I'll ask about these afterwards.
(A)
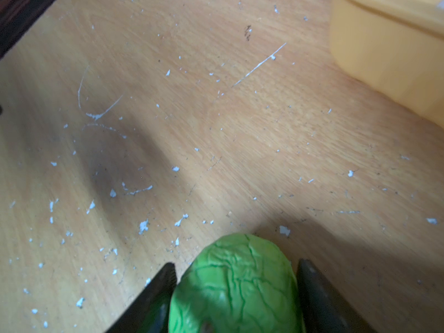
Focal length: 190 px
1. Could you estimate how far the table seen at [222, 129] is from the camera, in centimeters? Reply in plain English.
Roughly 16.5 centimetres.
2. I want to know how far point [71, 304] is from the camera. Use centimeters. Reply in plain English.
Looks like 16.9 centimetres.
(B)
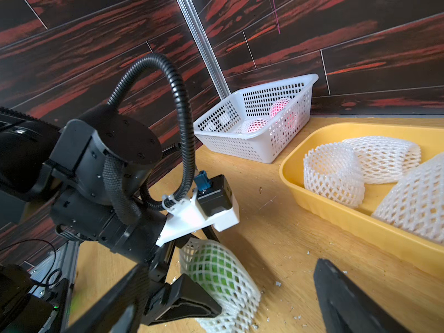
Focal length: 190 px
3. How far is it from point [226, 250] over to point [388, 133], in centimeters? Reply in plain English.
About 28.7 centimetres apart.
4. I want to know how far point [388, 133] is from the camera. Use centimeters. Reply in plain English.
27.0 centimetres.
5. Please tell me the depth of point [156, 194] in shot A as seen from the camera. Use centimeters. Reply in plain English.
It's 17.0 centimetres away.
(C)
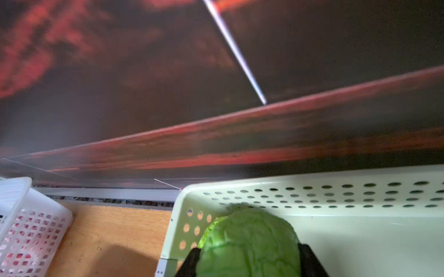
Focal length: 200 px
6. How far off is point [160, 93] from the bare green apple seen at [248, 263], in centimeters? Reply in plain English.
9.1 centimetres or so.
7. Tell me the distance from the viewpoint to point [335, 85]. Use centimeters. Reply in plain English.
Somewhere near 8.5 centimetres.
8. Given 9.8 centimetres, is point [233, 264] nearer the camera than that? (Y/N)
Y.
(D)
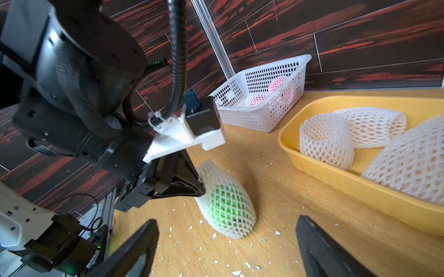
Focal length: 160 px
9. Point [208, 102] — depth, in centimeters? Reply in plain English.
The depth is 14.9 centimetres.
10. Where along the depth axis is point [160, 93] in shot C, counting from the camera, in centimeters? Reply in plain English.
Looks like 11.5 centimetres.
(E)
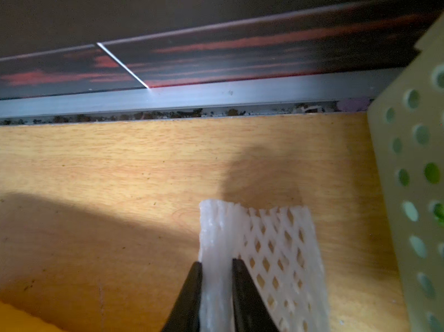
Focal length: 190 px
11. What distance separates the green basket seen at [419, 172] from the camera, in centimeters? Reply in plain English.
Looks like 8.0 centimetres.
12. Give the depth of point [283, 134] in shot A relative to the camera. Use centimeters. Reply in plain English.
The depth is 14.4 centimetres.
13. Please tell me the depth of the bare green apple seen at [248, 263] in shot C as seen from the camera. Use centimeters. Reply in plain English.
Depth: 7.2 centimetres.
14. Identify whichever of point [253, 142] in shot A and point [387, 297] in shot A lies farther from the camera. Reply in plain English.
I'd go with point [253, 142] in shot A.
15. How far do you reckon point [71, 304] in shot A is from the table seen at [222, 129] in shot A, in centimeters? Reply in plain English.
About 19.2 centimetres.
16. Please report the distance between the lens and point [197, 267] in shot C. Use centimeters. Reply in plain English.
About 8.1 centimetres from the camera.
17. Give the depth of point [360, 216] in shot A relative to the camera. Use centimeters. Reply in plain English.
It's about 11.2 centimetres away.
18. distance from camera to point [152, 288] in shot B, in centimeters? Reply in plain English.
It's roughly 18.6 centimetres from the lens.
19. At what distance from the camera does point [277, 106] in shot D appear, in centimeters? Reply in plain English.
Estimated at 41.3 centimetres.
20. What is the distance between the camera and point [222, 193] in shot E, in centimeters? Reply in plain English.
Estimated at 12.6 centimetres.
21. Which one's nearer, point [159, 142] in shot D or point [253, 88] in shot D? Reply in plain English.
It's point [159, 142] in shot D.
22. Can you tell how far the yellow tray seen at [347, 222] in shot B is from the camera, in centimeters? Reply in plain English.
Its depth is about 22.4 centimetres.
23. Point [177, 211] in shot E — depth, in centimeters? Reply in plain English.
Depth: 13.0 centimetres.
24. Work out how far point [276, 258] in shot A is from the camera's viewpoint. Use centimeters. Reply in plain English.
Depth: 8.1 centimetres.
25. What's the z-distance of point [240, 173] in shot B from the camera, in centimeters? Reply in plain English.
Looks like 47.6 centimetres.
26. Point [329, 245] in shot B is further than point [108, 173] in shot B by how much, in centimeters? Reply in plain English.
Roughly 11.3 centimetres farther from the camera.
